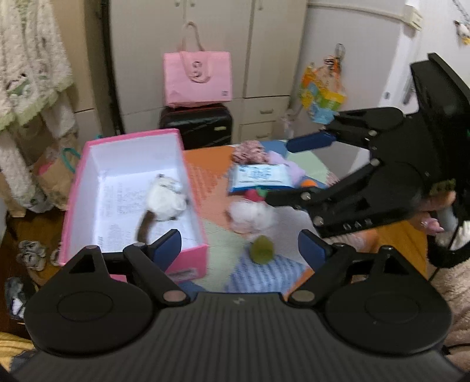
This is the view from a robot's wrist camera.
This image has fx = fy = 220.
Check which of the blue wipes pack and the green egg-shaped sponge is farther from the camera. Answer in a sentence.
For the blue wipes pack versus the green egg-shaped sponge, the deeper object is the blue wipes pack.
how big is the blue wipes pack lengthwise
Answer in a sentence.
The longest side of the blue wipes pack is approximately 127 mm.
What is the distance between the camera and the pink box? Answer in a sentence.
The camera is separated from the pink box by 456 mm.
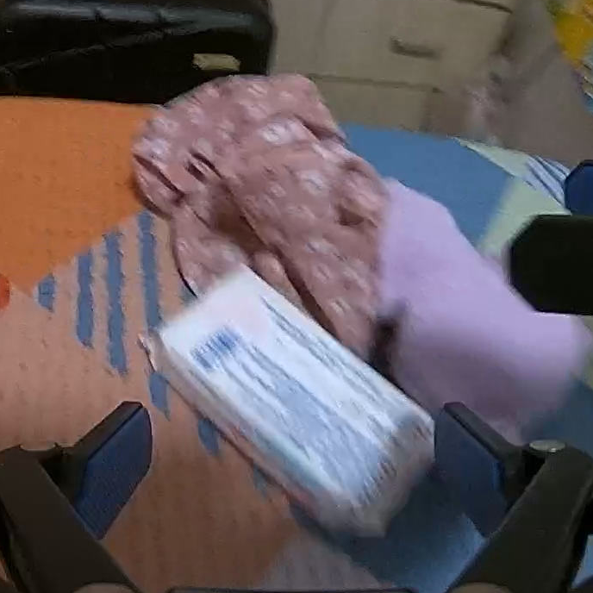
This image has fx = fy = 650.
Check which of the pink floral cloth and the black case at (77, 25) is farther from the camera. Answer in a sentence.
For the pink floral cloth versus the black case at (77, 25), the deeper object is the black case.
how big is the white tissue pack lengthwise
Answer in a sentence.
The longest side of the white tissue pack is approximately 84 mm.
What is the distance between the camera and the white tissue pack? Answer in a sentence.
The camera is separated from the white tissue pack by 176 mm.
